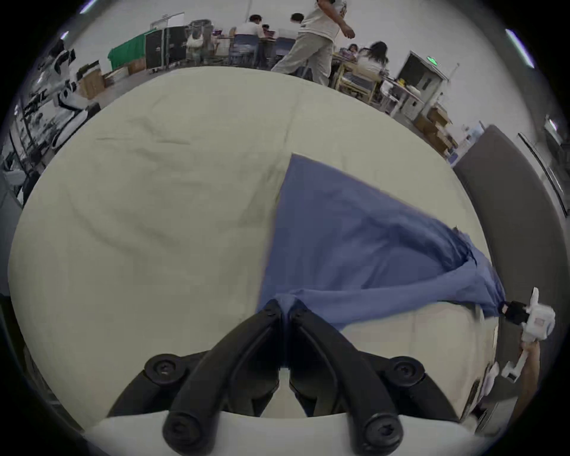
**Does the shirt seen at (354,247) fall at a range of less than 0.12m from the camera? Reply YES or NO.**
NO

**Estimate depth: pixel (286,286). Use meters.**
0.17m

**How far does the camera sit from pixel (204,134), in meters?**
0.27m

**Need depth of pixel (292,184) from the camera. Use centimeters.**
23cm

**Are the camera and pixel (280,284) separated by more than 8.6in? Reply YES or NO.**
NO

